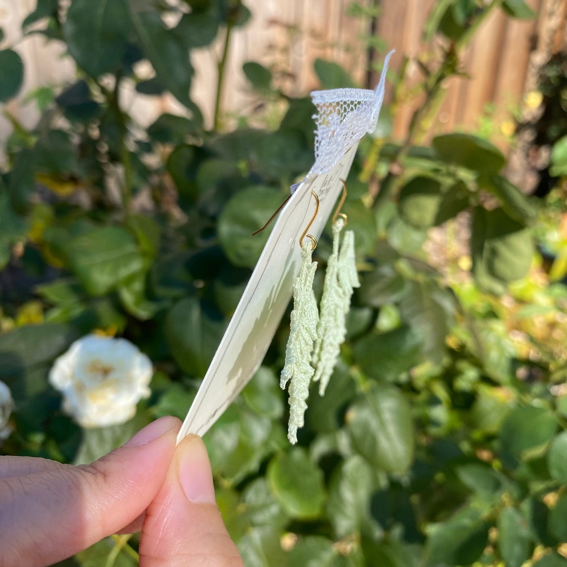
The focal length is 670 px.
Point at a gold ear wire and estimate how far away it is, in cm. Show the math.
Position in the image: (309, 225)
Opposite edges: (311, 251), (316, 193)
Apparent span = √((316 − 311)² + (251 − 193)²) = 58 px
Actual span ≈ 1.4 cm
Depth = focal length × actual span ÷ apparent span = 670 × 1.4 ÷ 58 = 16.2 cm
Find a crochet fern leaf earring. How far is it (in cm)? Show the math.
Position in the image: (301, 337)
Opposite edges: (293, 443), (312, 191)
Apparent span = √((312 − 293)² + (443 − 191)²) = 253 px
Actual span ≈ 6.4 cm
Depth = focal length × actual span ÷ apparent span = 670 × 6.4 ÷ 253 = 16.9 cm
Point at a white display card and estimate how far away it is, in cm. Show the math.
Position in the image: (263, 298)
Opposite edges: (177, 440), (356, 143)
Apparent span = √((356 − 177)² + (440 − 143)²) = 347 px
Actual span ≈ 9.1 cm
Depth = focal length × actual span ÷ apparent span = 670 × 9.1 ÷ 347 = 17.6 cm
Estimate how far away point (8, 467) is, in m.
0.192
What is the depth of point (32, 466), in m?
0.193
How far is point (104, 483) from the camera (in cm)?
19.3
